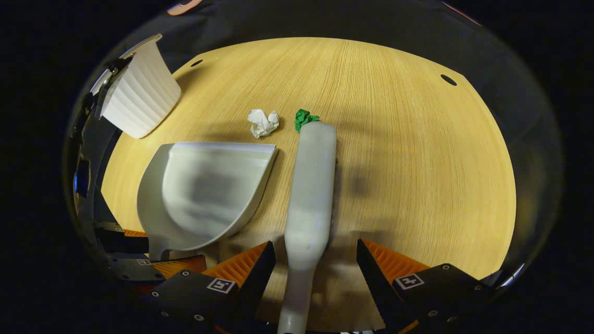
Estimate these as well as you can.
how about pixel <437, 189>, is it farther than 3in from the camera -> yes
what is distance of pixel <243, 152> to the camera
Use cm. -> 19cm.
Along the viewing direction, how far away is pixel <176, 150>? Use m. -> 0.22m, roughly.
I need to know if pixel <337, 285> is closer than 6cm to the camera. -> no
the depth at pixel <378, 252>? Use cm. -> Its depth is about 10cm.
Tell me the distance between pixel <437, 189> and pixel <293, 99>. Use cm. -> Looks like 24cm.
